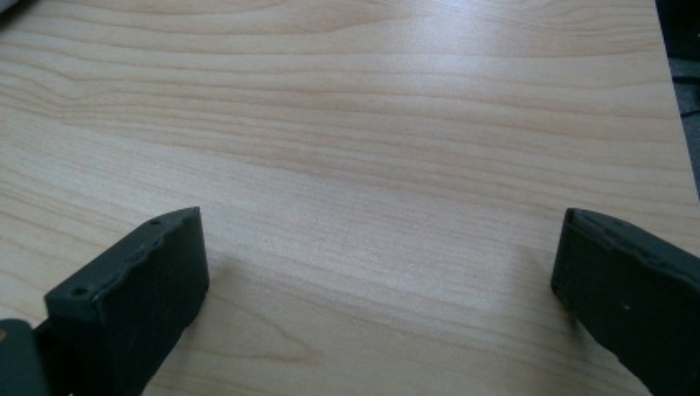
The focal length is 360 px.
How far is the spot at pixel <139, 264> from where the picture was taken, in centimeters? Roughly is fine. 6 centimeters.
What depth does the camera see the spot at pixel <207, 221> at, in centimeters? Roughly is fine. 11 centimeters.
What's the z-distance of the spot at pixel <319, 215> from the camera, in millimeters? 107 millimeters.
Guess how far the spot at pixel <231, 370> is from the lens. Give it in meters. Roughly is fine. 0.09 meters.
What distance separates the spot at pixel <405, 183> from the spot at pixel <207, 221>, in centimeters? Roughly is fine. 6 centimeters.
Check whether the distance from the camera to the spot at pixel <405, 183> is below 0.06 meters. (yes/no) No.
